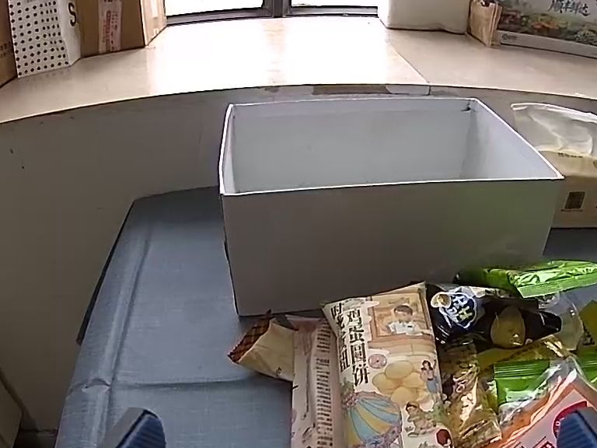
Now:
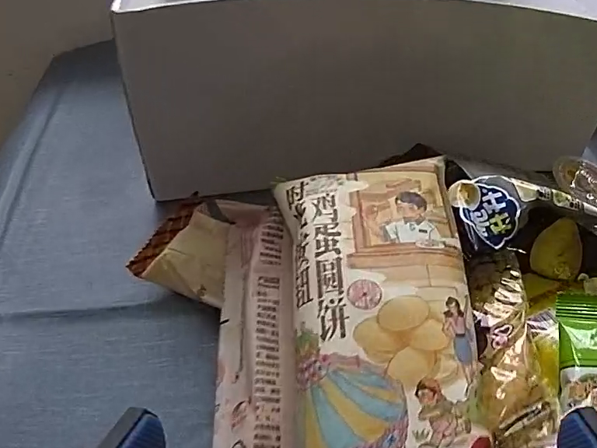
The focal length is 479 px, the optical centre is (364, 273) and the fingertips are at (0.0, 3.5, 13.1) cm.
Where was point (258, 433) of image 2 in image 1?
[319, 441]
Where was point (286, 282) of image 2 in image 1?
[333, 361]
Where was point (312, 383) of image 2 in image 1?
[350, 408]
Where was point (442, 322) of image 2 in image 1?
[420, 373]
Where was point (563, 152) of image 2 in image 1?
[520, 265]
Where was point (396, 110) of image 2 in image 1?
[398, 252]
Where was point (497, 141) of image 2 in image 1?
[472, 265]
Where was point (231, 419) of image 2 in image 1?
[302, 438]
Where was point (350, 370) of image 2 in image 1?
[370, 398]
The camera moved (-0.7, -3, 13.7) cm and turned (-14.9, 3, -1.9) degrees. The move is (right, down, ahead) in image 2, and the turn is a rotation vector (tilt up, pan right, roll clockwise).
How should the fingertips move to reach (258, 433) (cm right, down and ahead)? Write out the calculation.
Match in image 1: (319, 441)
Lens distortion: small
With the camera's turn undone = (319, 441) rotated by (14.9, -3, 1.9) degrees = (293, 309)
Parallax in y = 309 - 433 = -124 px
Pixels from centre = 309 - 273 = 36 px
Depth = (focal length × move down - pixels from centre × move ahead) / parallax = (479 × (-3) - 36 × 13.7) / (-124) = (-1437 - 493.2) / (-124) = -1930.2 / (-124) = 15.6 cm
Right of the camera ≈ -3.7 cm
Down from the camera ≈ 5.5 cm
From the fingertips = (right, down, depth) - fingertips = (-3.7, 5.5, 15.6) - (0.0, 3.5, 13.1) = (-3.7, 2.0, 2.5) cm
Between the fingers? no
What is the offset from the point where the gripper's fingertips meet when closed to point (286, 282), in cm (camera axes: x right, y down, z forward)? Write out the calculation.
Match in image 1: (333, 361)
Lens distortion: small
With the camera's turn undone = (333, 361) rotated by (14.9, -3, 1.9) degrees = (307, 234)
Parallax in y = 234 - 282 = -48 px
Pixels from centre = 234 - 273 = -39 px
Depth = (focal length × move down - pixels from centre × move ahead) / parallax = (479 × (-3) - (-39) × 13.7) / (-48) = (-1437 - (-534.3)) / (-48) = -902.7 / (-48) = 18.8 cm
Right of the camera = (x - centre x) × depth / focal length = (286 - 364) × 18.8 / 479 = -3.1 cm
Down from the camera = (y - centre y) × depth / focal length = (282 - 273) × 18.8 / 479 = 0.4 cm
From the fingertips = (right, down, depth) - fingertips = (-3.1, 0.4, 18.8) - (0.0, 3.5, 13.1) = (-3.1, -3.1, 5.7) cm
Between the fingers? no
